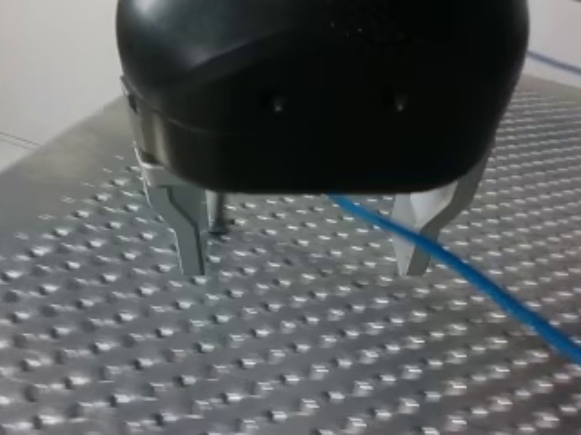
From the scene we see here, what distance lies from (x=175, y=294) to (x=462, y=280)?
164 mm

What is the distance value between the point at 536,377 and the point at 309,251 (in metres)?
0.13

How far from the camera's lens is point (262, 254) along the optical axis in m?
0.31

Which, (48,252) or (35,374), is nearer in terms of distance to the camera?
(35,374)

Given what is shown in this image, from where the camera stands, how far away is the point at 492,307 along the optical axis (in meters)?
0.31

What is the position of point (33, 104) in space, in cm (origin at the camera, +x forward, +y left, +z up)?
(149.6, 70.5, 31.2)

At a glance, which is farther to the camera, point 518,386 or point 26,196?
point 26,196

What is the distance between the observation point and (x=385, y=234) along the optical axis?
1.139 ft

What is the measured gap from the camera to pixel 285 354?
251mm

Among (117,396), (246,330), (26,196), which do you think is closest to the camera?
(117,396)

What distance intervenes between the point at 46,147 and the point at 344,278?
0.21 metres

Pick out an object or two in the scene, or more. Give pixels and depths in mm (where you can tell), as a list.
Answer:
- thin blue cable (505,305)
- perforated metal bench (51,345): 231 mm

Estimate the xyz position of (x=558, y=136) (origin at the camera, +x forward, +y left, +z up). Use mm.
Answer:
(538, -251, 76)

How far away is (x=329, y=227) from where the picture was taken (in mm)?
344

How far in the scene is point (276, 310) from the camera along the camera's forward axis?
278 mm

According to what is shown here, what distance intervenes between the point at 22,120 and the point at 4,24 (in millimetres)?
265

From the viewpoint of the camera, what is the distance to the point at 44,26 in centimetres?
135.8

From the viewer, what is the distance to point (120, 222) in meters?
0.31
